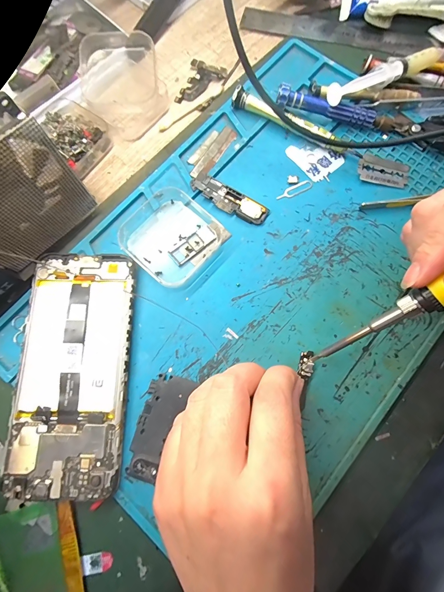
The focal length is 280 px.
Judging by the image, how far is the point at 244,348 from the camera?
0.666 feet

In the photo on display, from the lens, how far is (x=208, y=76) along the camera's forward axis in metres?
0.262

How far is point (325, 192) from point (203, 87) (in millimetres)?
151

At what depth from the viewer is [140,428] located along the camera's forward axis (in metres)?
0.189

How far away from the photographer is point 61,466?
0.586ft

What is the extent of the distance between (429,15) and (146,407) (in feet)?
1.371

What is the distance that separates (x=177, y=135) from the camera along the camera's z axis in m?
0.252

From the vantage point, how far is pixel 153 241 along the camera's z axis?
218mm

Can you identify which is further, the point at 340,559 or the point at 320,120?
the point at 320,120

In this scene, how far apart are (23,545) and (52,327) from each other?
0.442 feet

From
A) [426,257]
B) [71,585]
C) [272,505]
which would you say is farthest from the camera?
[71,585]

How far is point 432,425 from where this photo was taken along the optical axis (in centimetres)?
19.1

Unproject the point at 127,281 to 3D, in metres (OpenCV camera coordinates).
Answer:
(-0.069, -0.011, 0.205)

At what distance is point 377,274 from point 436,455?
0.259 m

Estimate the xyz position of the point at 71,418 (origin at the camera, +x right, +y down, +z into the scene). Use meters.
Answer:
(-0.099, 0.081, 0.185)

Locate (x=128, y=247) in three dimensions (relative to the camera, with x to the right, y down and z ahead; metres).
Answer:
(-0.072, -0.037, 0.217)

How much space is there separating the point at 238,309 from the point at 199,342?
38 millimetres

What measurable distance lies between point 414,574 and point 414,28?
0.495 metres

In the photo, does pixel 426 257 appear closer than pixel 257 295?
Yes

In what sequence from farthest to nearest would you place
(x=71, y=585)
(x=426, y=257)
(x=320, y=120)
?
(x=320, y=120) → (x=71, y=585) → (x=426, y=257)

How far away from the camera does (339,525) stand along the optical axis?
17.7 cm

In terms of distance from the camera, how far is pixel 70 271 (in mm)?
208
